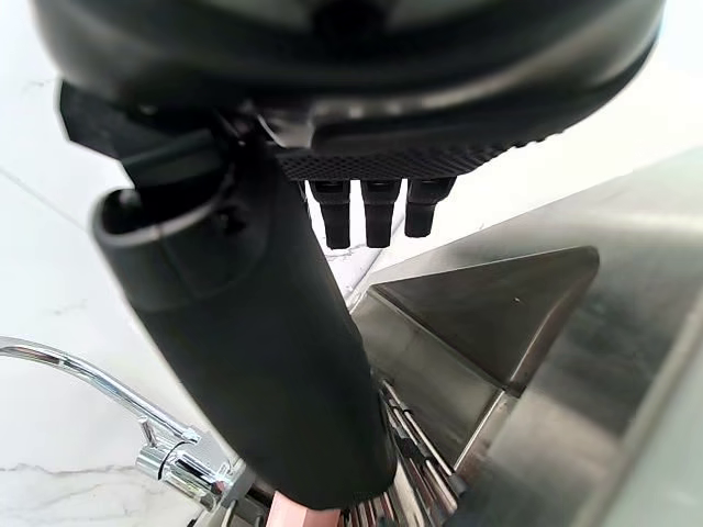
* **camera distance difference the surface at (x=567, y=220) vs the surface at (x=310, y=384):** 42 millimetres
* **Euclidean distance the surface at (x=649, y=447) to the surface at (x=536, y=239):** 80 millimetres
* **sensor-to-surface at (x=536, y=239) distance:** 112 millimetres
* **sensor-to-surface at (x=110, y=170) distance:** 481 millimetres
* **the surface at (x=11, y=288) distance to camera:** 442 millimetres
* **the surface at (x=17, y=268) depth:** 444 millimetres
